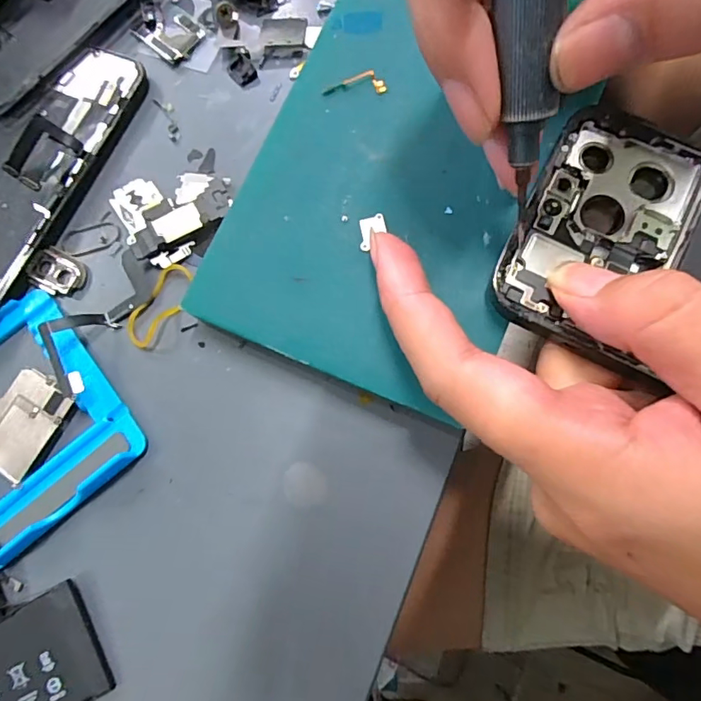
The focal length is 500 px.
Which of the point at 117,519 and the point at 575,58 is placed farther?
the point at 117,519

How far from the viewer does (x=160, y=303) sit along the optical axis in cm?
19.4

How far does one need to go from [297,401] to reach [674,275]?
0.393 feet

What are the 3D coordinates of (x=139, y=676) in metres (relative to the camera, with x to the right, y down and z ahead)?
(-0.069, 0.107, 0.164)

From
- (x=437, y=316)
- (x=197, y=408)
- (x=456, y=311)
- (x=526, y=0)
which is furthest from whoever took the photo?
(x=197, y=408)

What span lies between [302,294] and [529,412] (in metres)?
0.09

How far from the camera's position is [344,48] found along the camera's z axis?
191 mm

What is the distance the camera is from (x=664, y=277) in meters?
0.12

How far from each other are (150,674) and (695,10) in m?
0.23

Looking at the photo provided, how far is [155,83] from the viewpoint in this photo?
0.22 m

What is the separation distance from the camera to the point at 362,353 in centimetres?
16.3

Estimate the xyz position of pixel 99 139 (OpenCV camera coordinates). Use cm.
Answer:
(-10.6, -8.9, 21.1)

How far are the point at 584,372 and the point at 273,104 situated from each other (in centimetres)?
16.2

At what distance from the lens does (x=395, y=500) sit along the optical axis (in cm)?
16.7

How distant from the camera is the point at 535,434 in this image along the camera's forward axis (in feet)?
0.40

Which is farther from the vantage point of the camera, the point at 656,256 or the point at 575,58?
the point at 656,256

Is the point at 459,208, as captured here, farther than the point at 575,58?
Yes

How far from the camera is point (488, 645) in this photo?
36.9cm

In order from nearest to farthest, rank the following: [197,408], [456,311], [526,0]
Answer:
[526,0] < [456,311] < [197,408]

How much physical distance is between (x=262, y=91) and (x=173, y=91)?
4.1 centimetres

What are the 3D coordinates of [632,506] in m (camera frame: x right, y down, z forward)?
(0.063, 0.035, 0.111)

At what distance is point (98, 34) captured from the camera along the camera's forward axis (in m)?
0.22

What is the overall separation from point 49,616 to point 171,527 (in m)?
0.05
